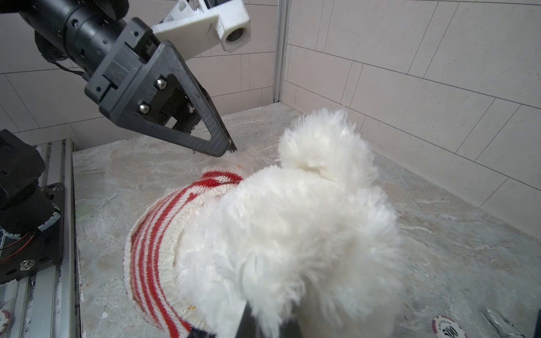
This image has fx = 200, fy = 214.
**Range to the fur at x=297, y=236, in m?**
0.075 m

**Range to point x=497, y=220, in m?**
0.440 m

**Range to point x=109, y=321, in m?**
0.245 m

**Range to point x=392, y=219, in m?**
0.092 m

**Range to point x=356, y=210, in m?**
0.088 m

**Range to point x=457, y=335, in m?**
0.266 m

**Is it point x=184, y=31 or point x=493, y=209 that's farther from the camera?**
Point x=493, y=209

